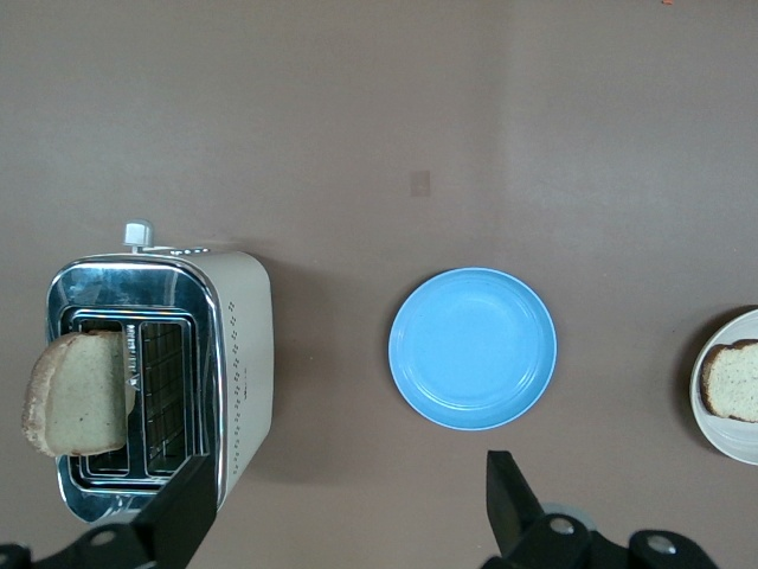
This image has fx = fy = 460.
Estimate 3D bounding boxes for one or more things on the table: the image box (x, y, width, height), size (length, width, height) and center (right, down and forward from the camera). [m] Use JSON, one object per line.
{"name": "blue plate", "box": [388, 268, 169, 162], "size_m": [0.195, 0.194, 0.016], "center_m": [0.113, 0.079, 0.557]}

